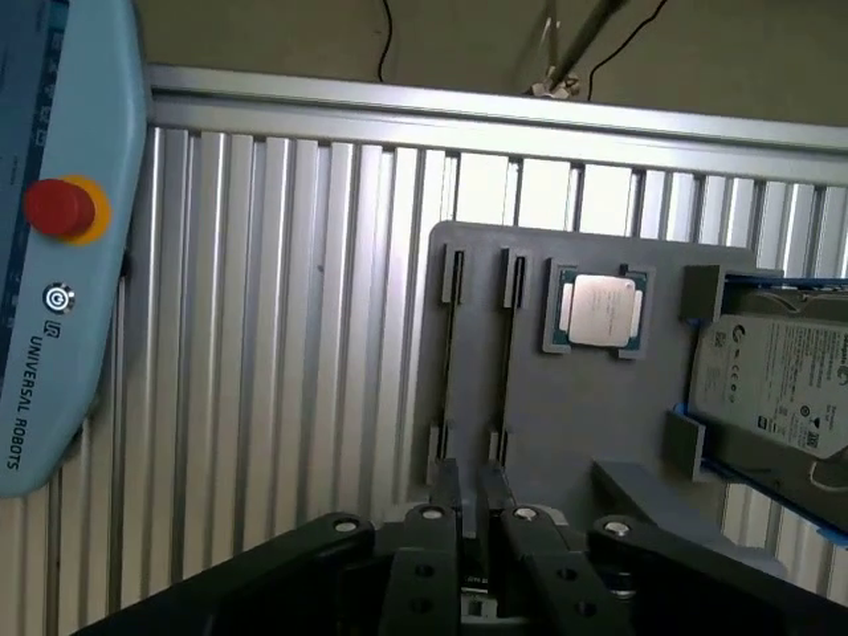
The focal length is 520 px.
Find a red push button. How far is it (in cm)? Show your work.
Location: (57, 206)
Edges: (59, 179), (59, 236)
Size in the image = 236 - 179 = 57 px
Real size ~ 2.9 cm
Depth = focal length * real size / size in the image = 520 * 2.9 / 57 = 26.5 cm
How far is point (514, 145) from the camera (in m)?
0.328
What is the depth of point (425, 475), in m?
0.336
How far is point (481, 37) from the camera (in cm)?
114.5
